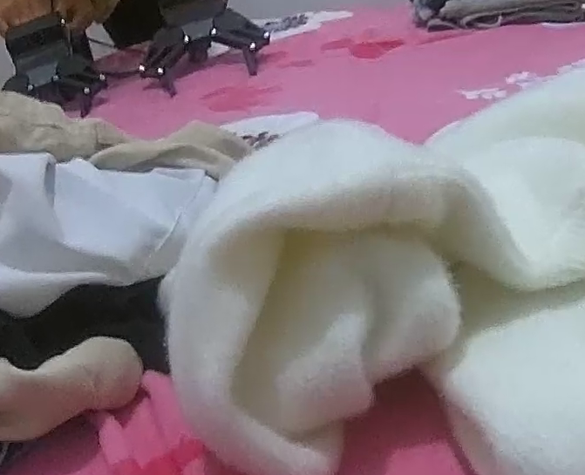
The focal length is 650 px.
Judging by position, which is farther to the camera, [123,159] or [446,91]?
[446,91]

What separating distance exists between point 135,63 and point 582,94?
0.552 m

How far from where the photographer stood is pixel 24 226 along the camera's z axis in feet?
0.801

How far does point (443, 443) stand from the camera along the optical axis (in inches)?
9.15

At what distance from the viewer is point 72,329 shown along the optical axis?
0.895ft

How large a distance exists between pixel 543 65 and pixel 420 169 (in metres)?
0.416

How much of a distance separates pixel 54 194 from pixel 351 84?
36.3cm

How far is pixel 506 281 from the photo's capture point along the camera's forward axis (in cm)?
23.1

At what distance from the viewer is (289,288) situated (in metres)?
0.213

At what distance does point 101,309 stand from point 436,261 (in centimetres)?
14.6

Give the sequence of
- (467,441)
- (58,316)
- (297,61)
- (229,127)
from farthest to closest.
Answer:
(297,61) → (229,127) → (58,316) → (467,441)

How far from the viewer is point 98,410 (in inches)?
10.84

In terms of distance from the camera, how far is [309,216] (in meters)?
0.203

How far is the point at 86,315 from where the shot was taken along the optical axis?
0.907 feet

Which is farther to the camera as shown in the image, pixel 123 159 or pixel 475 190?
pixel 123 159

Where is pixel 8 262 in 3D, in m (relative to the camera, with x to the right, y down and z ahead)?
(-0.113, 0.006, 0.244)

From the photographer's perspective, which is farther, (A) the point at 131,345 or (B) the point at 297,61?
(B) the point at 297,61

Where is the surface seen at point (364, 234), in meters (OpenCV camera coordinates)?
(0.024, -0.001, 0.217)

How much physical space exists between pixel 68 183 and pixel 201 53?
0.432 meters

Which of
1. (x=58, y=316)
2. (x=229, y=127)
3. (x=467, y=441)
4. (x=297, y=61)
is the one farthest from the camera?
(x=297, y=61)

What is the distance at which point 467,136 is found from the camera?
331 mm

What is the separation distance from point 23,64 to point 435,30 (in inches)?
17.00

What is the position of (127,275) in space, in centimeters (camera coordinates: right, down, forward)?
(-6.8, 1.4, 26.5)
